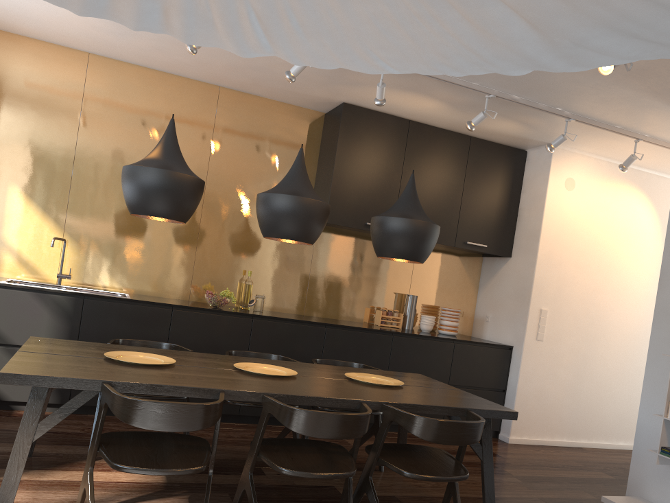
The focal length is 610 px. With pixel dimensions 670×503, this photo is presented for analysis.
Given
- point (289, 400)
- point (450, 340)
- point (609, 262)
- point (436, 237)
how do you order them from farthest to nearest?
point (609, 262), point (450, 340), point (436, 237), point (289, 400)

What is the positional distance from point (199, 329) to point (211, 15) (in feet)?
13.9

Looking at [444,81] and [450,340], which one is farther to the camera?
[450,340]

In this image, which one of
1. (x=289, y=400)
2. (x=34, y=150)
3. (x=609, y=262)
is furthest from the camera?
(x=609, y=262)

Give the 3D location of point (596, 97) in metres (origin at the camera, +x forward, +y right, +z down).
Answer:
(4.36, 1.84, -1.08)

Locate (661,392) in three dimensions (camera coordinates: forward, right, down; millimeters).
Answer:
(4146, 2258, 972)

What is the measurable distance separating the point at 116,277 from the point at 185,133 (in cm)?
137

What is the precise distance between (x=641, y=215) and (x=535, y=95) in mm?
2338

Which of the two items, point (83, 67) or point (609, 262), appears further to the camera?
point (609, 262)

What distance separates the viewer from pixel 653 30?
0.53 meters

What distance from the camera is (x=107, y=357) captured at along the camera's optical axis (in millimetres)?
3026

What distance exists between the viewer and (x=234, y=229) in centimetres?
546

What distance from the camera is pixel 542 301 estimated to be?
5632 millimetres

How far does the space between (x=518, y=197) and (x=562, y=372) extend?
5.68 feet

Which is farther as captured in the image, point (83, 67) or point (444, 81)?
point (83, 67)

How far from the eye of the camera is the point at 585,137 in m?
5.33

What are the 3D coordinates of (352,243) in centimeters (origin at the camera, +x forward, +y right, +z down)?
(586, 17, -8)

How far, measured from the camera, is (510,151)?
5939 mm

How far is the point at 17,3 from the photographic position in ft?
13.9

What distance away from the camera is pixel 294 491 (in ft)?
11.2

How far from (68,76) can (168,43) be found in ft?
3.34

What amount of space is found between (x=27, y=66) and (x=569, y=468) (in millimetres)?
5430

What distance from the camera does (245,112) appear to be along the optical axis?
5503mm
